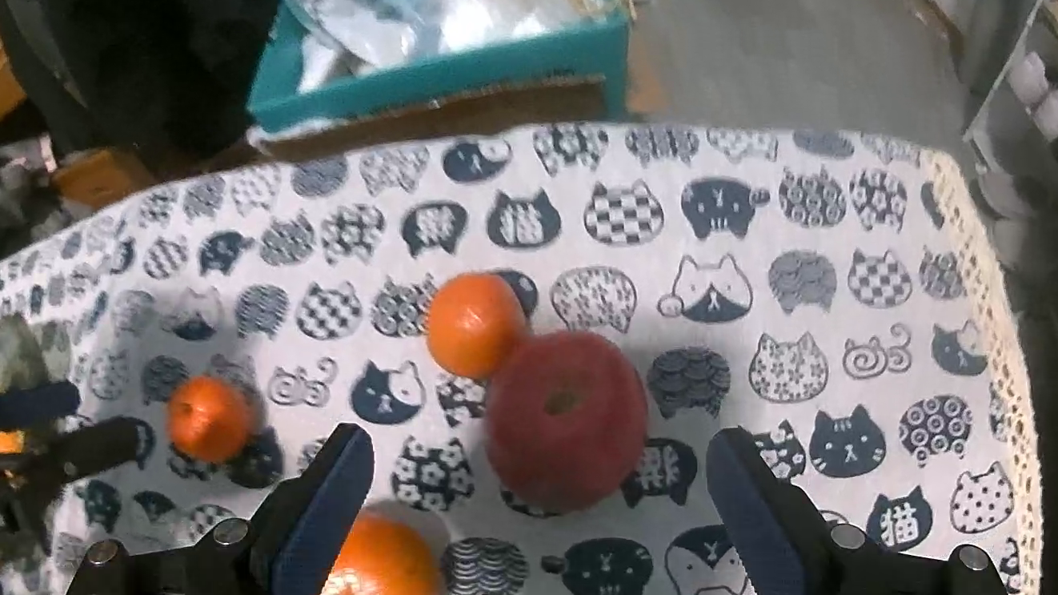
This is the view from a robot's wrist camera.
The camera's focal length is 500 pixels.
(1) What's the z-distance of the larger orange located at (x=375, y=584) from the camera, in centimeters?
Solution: 15.9 centimeters.
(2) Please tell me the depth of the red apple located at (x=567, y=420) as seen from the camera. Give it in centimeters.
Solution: It's about 17.5 centimeters away.
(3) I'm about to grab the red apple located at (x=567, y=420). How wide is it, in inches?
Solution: My estimate is 2.5 inches.
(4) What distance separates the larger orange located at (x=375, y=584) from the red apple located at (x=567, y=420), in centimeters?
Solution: It's about 9.8 centimeters.
